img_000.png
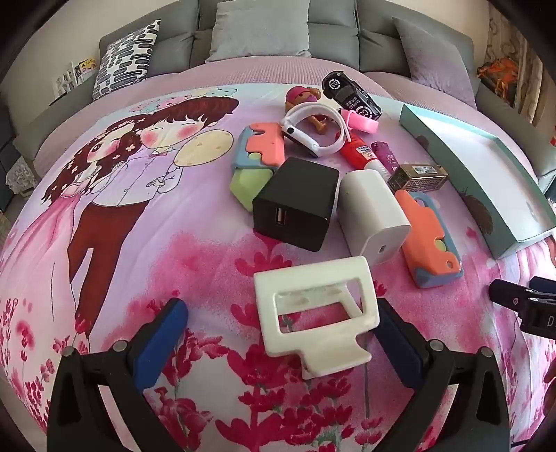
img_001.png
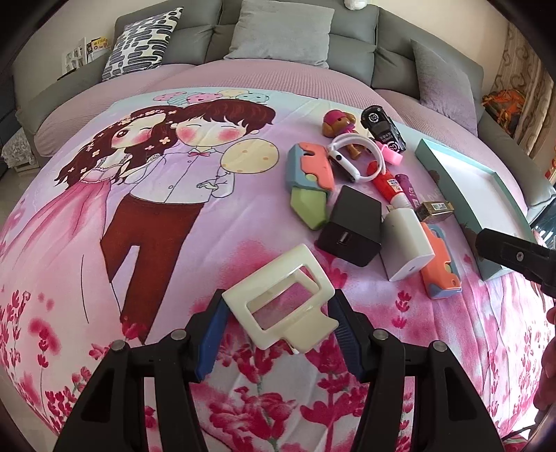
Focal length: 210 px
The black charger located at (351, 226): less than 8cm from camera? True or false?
False
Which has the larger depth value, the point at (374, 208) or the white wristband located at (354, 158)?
The white wristband located at (354, 158)
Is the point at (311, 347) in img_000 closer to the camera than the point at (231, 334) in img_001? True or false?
True
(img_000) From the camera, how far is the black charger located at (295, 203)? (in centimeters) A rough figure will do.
11cm
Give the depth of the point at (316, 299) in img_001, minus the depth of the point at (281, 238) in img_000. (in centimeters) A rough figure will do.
-2cm
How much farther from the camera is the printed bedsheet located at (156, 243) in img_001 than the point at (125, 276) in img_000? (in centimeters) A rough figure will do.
3cm
